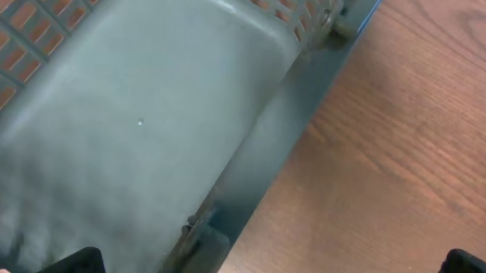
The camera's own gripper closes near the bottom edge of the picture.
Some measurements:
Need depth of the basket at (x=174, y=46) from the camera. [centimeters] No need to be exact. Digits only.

41

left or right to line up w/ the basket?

left

